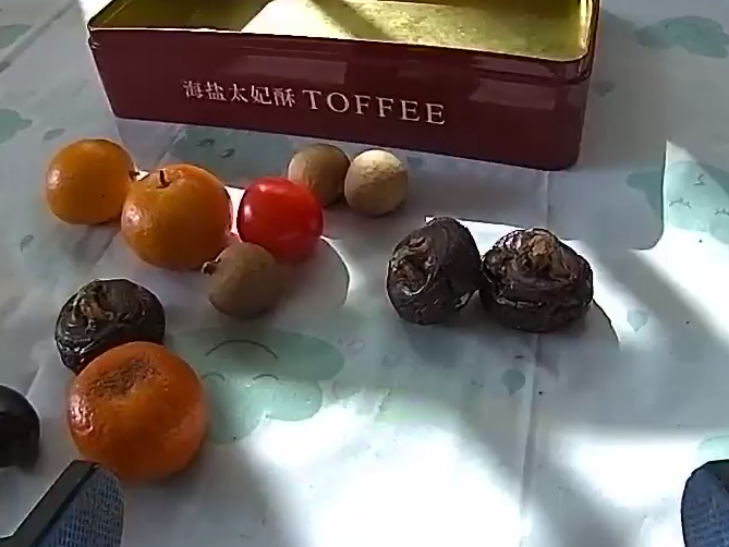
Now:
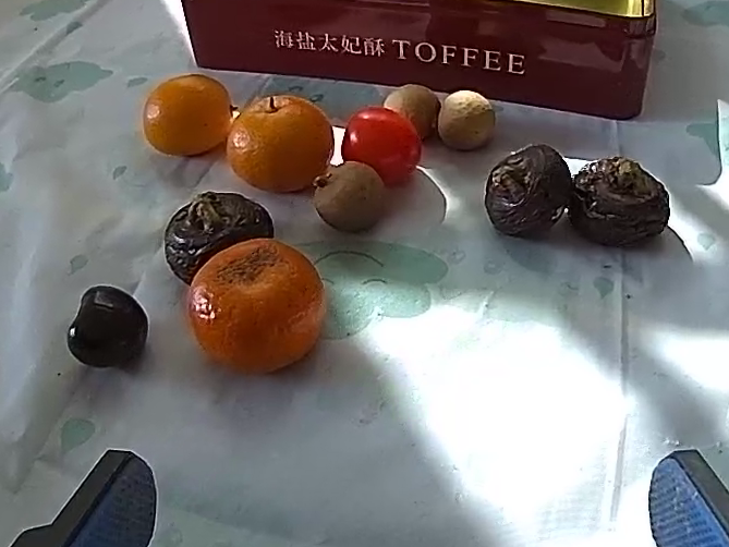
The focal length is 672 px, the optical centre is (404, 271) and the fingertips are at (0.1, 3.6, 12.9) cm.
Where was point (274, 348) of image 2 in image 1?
[151, 462]
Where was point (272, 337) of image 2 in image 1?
[147, 453]
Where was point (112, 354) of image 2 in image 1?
[7, 455]
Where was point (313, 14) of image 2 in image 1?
[222, 63]
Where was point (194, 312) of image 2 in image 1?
[72, 423]
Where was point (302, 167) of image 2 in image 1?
[195, 247]
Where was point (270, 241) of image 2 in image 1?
[149, 343]
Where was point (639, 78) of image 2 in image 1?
[576, 122]
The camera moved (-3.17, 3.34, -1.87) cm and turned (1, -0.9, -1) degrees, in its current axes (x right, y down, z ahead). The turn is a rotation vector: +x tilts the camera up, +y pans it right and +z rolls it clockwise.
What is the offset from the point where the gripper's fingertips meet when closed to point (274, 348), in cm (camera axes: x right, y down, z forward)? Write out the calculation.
Match in image 1: (151, 462)
Lens distortion: too large to triangulate
Estimated depth ≈ 19.2 cm
Right of the camera = (x - centre x) × depth / focal length = (274 - 404) × 19.2 / 672 = -3.7 cm
Down from the camera = (y - centre y) × depth / focal length = (348 - 271) × 19.2 / 672 = 2.2 cm
From the fingertips = (right, down, depth) - fingertips = (-3.7, 2.2, 19.2) - (0.1, 3.6, 12.9) = (-3.8, -1.4, 6.3) cm
Between the fingers? no
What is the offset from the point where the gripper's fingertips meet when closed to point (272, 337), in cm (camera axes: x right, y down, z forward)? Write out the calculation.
Match in image 1: (147, 453)
Lens distortion: too large to triangulate
Estimated depth ≈ 19.0 cm
Right of the camera = (x - centre x) × depth / focal length = (272 - 404) × 19.0 / 672 = -3.7 cm
Down from the camera = (y - centre y) × depth / focal length = (337 - 271) × 19.0 / 672 = 1.9 cm
From the fingertips = (right, down, depth) - fingertips = (-3.7, 1.9, 19.0) - (0.1, 3.6, 12.9) = (-3.8, -1.7, 6.1) cm
Between the fingers? no
